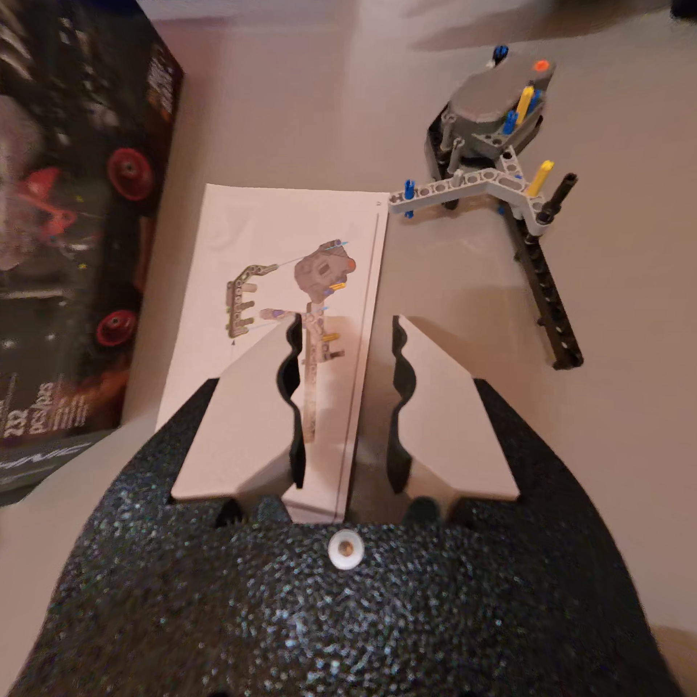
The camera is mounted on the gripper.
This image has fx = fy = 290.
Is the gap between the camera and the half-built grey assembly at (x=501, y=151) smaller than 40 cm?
yes
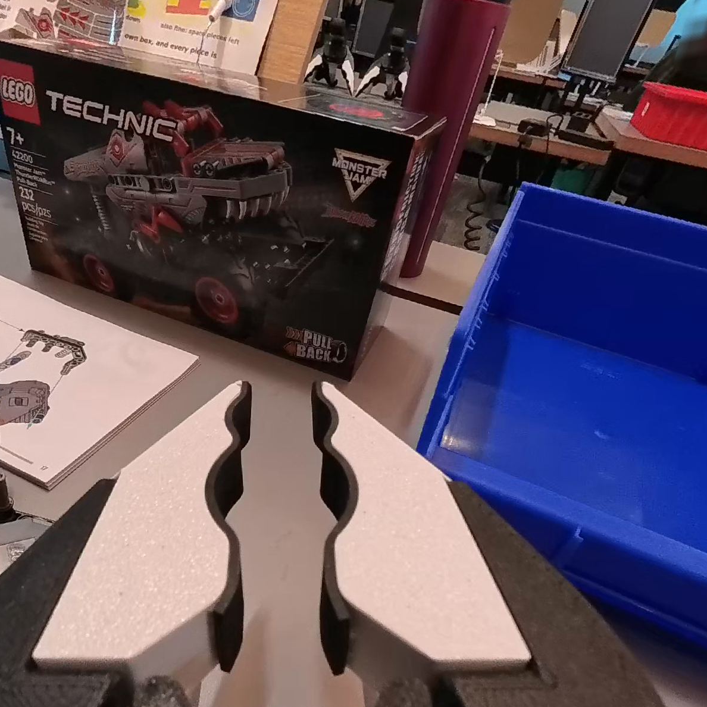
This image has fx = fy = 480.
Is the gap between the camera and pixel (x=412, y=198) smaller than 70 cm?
yes
